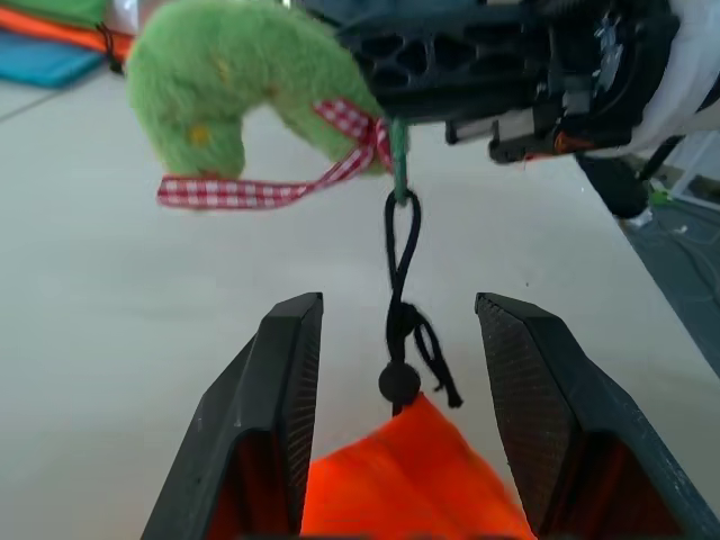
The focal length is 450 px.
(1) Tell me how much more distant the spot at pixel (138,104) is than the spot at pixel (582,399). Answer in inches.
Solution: 1.5 inches
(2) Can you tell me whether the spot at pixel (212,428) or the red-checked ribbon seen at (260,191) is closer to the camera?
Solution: the spot at pixel (212,428)
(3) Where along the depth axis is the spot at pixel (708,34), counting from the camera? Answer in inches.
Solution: 4.6 inches
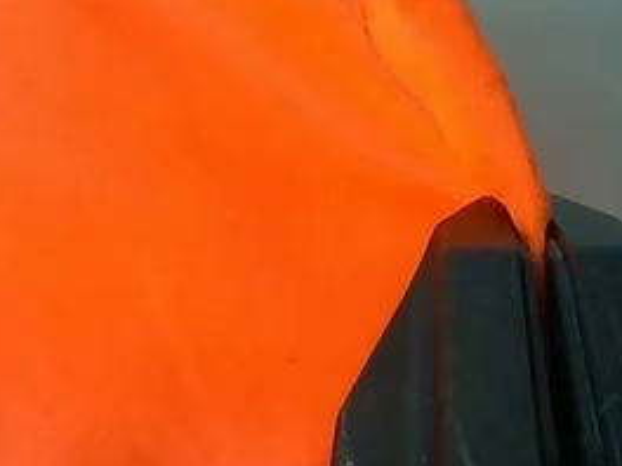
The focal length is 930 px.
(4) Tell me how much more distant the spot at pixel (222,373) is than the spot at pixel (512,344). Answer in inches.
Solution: 1.6 inches
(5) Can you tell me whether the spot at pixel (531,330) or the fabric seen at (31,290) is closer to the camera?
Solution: the spot at pixel (531,330)
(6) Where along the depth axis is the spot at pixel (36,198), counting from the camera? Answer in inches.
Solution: 5.2 inches
